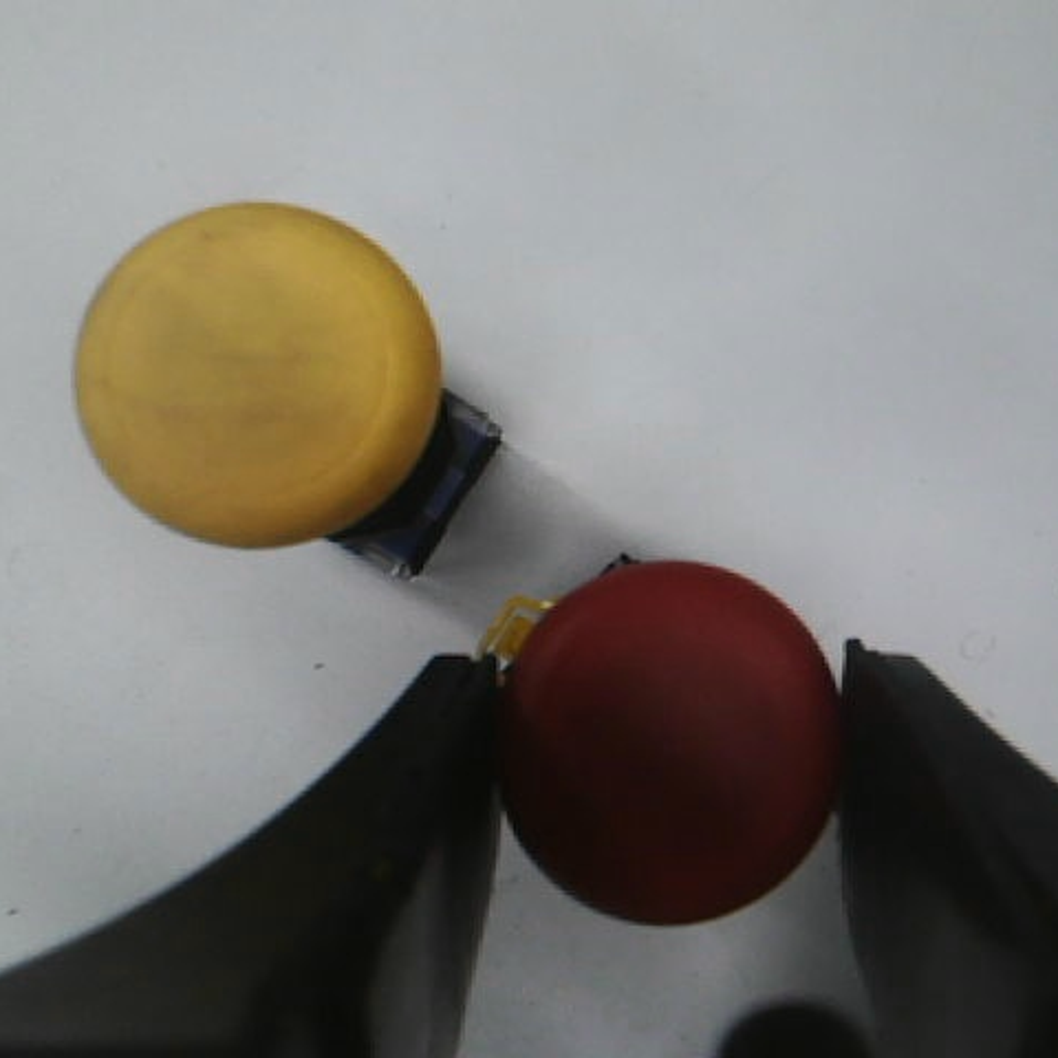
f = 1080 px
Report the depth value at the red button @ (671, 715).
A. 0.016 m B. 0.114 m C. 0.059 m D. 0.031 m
B

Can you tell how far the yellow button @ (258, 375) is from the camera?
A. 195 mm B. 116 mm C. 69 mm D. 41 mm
B

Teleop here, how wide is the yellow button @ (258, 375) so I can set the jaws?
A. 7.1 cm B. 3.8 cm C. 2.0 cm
B

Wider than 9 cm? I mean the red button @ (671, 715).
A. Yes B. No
B

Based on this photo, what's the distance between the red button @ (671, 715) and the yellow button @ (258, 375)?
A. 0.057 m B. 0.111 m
A

